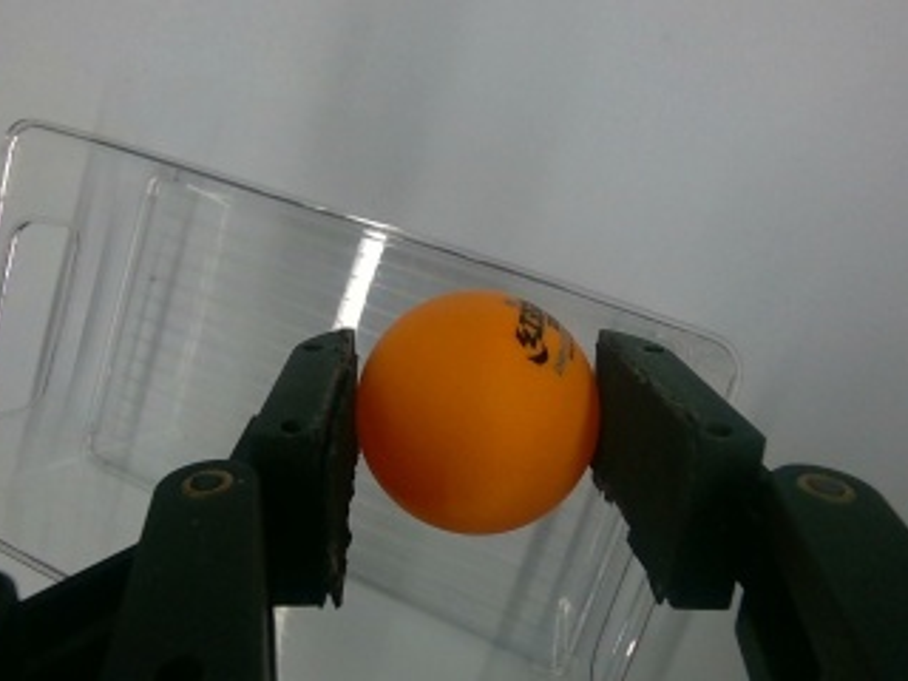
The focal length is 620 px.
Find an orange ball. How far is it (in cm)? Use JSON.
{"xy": [478, 390], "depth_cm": 8.0}
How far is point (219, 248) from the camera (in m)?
0.29
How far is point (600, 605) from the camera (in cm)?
26.0
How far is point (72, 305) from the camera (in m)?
0.32
